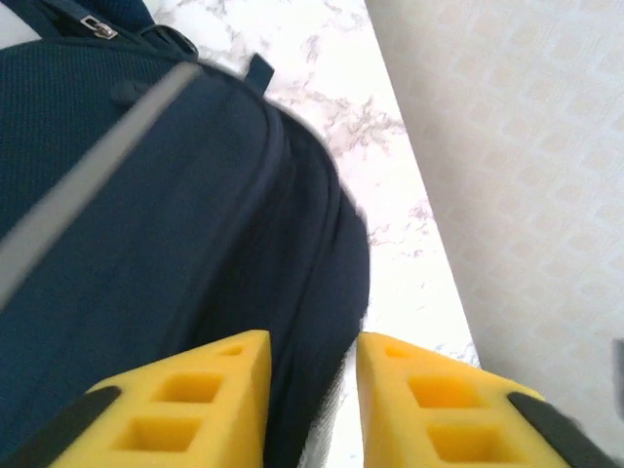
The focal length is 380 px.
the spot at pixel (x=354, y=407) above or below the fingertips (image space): below
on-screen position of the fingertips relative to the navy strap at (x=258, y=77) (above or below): below
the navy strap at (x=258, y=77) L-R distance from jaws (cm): left 5.6
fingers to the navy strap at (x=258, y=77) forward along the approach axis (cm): 31.5
